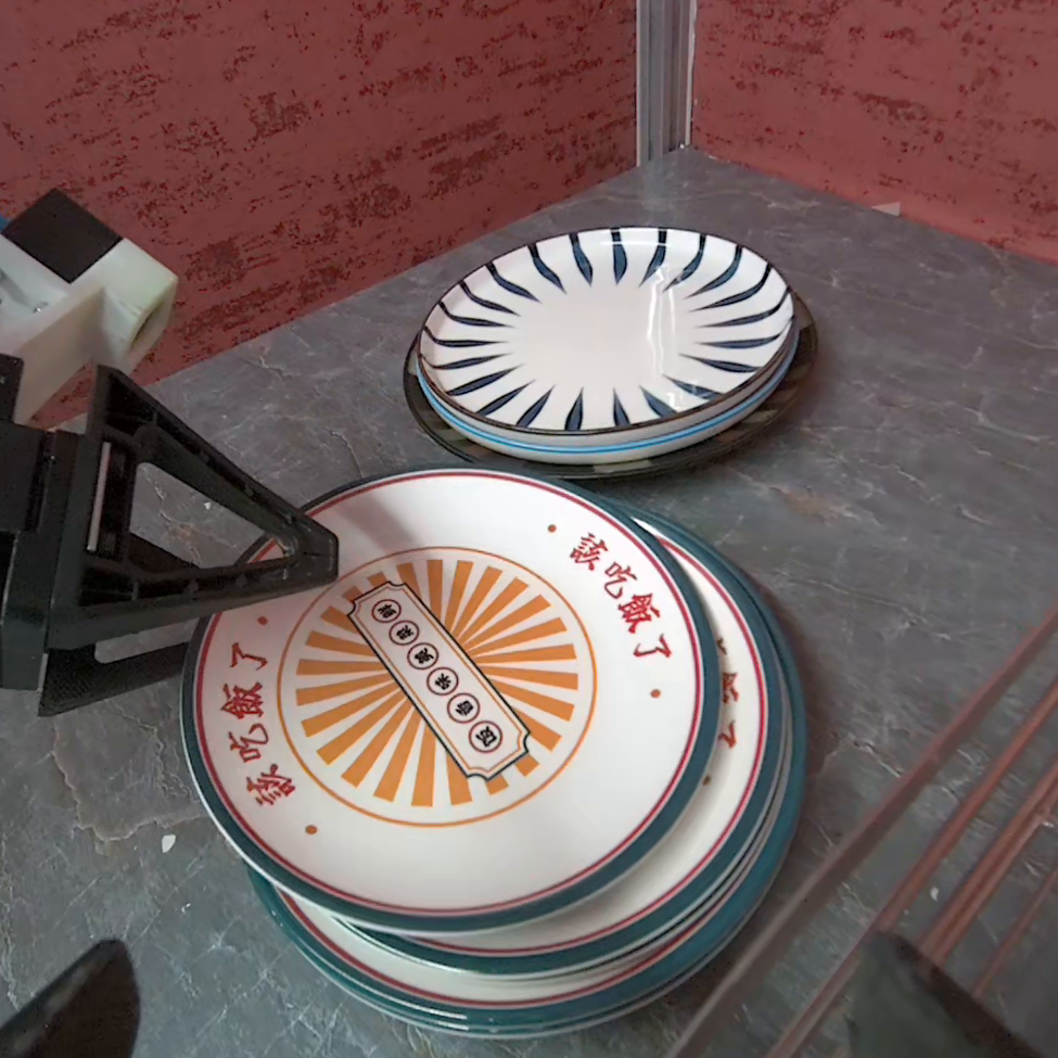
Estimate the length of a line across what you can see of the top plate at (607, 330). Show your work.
Actual size ≈ 20.2 cm
Edges: (421, 361), (791, 304)
Apparent size = sqrt((791 - 421)^2 + (361 - 304)^2) = 374 px
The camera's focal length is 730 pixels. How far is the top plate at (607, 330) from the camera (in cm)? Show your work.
Distance = focal length * actual size / apparent size = 730 * 20.2 / 374 = 39.4 cm
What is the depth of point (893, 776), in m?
0.250
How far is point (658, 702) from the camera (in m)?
0.246
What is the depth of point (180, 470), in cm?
20.8
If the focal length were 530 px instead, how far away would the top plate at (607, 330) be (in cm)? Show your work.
Distance = focal length * actual size / apparent size = 530 * 20.2 / 374 = 28.6 cm
